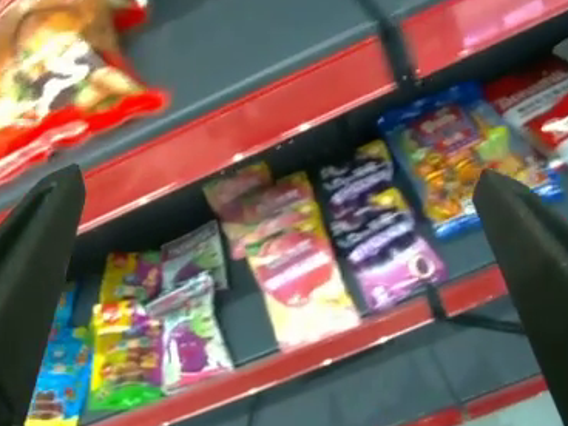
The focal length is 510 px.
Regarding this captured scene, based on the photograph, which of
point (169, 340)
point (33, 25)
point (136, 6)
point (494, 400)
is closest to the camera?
point (33, 25)

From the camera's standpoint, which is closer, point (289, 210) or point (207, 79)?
point (207, 79)

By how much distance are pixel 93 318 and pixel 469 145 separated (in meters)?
0.625

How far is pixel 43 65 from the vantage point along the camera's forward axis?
35.9 cm

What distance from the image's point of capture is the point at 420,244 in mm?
694

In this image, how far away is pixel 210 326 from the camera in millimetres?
708

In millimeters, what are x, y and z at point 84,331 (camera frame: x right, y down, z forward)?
(-318, 189, 791)

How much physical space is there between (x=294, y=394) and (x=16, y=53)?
852mm

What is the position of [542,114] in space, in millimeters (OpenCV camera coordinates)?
(354, -135, 729)

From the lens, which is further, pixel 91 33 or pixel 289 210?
pixel 289 210

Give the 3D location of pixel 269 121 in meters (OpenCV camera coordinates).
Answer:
(-0.011, -0.064, 0.361)

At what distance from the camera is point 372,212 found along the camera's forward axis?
743 millimetres

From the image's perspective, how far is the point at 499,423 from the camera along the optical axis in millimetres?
994

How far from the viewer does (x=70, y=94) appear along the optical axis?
364 millimetres

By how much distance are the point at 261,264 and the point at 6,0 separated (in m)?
0.458

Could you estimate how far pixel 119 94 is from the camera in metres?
0.369

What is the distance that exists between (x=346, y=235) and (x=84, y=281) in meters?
0.450

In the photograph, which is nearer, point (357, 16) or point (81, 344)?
point (357, 16)

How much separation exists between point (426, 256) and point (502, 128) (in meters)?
0.219

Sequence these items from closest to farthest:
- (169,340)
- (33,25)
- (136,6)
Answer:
(33,25) < (136,6) < (169,340)

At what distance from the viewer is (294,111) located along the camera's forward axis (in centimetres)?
36.0

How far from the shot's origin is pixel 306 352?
686 mm

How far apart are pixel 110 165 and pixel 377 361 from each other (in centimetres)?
80.2
